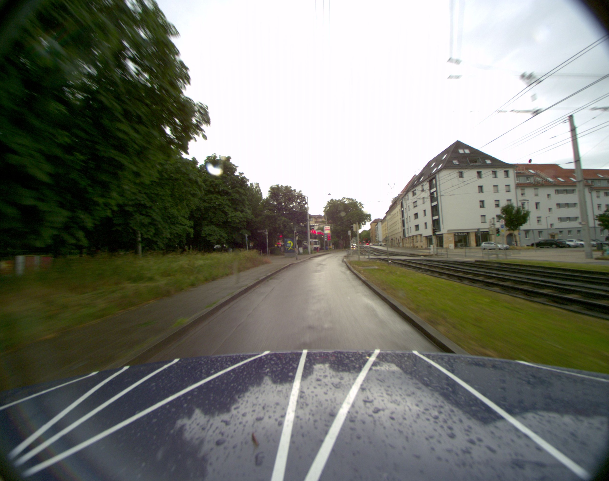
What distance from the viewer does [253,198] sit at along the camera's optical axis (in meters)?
46.4

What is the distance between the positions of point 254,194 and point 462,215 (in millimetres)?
43251

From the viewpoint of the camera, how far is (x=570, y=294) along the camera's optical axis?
264 inches

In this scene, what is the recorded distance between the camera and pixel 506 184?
4411cm

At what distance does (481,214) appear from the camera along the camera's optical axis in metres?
43.3

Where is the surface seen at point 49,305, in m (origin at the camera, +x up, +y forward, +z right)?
(-1.36, 4.64, -5.54)

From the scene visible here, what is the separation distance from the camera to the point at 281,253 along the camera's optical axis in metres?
38.0

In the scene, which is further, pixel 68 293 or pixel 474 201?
pixel 474 201

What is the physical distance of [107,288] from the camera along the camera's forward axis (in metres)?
6.35

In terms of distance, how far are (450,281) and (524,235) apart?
52.5 m

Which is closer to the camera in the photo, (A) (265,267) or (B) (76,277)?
(B) (76,277)

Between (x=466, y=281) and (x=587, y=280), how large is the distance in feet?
14.4

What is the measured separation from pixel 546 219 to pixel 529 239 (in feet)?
19.7

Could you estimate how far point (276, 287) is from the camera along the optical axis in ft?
28.2

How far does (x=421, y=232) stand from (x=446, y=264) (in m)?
41.7

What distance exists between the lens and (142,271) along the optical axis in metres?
7.11

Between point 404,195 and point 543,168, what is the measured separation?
1227 inches

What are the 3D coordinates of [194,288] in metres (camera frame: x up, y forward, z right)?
(-1.67, 7.83, -4.06)

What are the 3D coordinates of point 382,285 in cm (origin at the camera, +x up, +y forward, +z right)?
(-154, 772, 277)

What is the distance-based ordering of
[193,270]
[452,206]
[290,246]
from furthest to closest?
1. [452,206]
2. [290,246]
3. [193,270]

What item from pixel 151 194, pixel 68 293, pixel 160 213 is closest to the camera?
pixel 68 293

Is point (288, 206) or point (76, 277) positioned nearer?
point (76, 277)

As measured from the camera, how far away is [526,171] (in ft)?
163
